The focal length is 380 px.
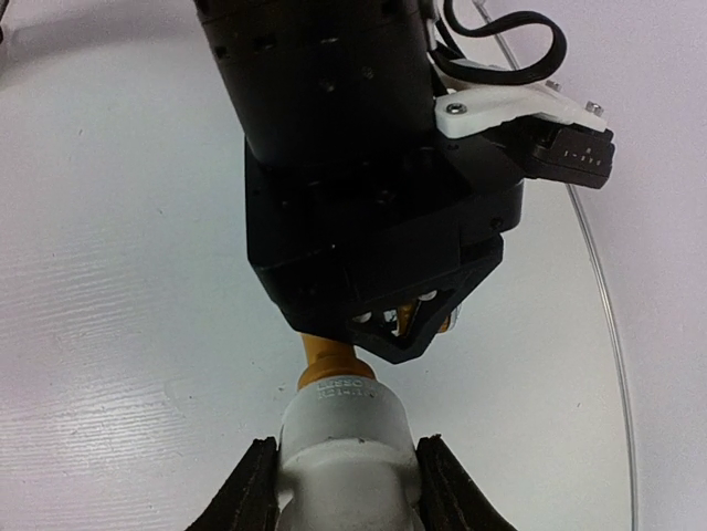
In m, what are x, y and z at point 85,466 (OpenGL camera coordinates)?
(-0.196, -0.151, -0.213)

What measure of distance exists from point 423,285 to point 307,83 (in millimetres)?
61

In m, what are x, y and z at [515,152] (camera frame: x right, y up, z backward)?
(0.060, 0.041, -0.123)

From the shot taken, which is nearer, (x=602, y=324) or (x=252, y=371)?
(x=252, y=371)

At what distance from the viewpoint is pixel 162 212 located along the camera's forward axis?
0.283 metres

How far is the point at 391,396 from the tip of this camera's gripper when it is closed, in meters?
0.020

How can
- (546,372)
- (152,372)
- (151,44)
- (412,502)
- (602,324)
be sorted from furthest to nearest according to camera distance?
(602,324)
(546,372)
(151,44)
(152,372)
(412,502)

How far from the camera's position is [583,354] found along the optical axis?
0.391 metres

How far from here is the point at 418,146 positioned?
97 mm

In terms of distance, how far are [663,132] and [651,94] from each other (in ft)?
0.170

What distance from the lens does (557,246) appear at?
0.415 meters

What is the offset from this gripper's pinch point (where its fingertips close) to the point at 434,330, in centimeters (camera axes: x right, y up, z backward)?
(3.3, 2.6, -5.2)

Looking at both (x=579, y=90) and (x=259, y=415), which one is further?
(x=579, y=90)

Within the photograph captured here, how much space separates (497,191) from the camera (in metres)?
0.079

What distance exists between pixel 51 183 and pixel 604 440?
66.7 centimetres

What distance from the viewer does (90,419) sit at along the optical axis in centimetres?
22.5

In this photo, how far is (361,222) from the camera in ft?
0.271

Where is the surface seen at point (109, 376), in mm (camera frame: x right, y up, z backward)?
(-176, -82, -239)

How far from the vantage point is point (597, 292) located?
42.5 centimetres

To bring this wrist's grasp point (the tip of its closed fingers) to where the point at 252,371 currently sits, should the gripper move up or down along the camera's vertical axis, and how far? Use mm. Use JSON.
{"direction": "down", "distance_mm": 28}

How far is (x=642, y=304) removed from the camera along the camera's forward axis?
0.411 m

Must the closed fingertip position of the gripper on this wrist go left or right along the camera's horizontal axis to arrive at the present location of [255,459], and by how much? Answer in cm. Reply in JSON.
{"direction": "left", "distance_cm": 2.4}

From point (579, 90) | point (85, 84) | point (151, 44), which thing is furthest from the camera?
point (579, 90)

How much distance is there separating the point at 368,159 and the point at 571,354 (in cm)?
41.1

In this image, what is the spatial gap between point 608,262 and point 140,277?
56.8cm

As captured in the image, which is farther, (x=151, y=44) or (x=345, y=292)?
(x=151, y=44)

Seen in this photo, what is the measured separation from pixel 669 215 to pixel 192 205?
21.25 inches
